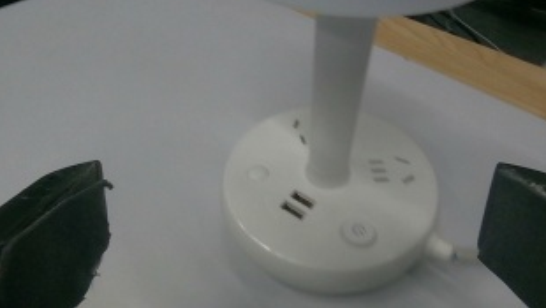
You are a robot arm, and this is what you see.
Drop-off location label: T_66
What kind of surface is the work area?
It's a plain, smooth, pale grey-white surface.
Which is the more faraway one, the lamp near column 332, row 199 or pixel column 185, row 46?
pixel column 185, row 46
Pixel column 515, row 141 is how far from the camera (inches)?
around 10.4 inches
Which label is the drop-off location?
The drop-off location is T_66.
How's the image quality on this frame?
Dim, soft and a bit grainy
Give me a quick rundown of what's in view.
A white round-based device with an upright post stands between two dark gripper fingers. Its base has two USB ports, power outlet slots and a round power button, and a cord comes out of the side. A strip of light wood shows in the upper right.
